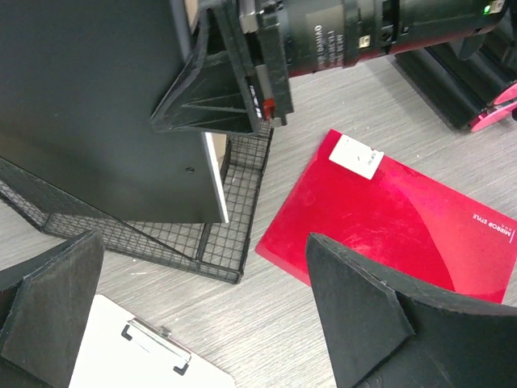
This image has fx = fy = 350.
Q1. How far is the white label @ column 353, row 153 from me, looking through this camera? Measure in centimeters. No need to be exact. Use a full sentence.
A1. Measured from the camera, the white label @ column 353, row 153 is 56 cm away.

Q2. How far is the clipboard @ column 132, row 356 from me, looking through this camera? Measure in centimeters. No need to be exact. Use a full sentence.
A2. From the viewpoint of this photo, the clipboard @ column 132, row 356 is 44 cm away.

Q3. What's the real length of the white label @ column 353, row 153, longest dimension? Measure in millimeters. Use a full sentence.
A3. The maximum extent of the white label @ column 353, row 153 is roughly 72 mm.

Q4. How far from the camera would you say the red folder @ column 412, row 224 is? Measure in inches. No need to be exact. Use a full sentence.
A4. In this image, the depth of the red folder @ column 412, row 224 is roughly 20 in.

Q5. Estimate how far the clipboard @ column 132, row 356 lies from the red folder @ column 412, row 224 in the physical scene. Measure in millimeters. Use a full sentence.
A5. The actual distance between the red folder @ column 412, row 224 and the clipboard @ column 132, row 356 is close to 436 mm.

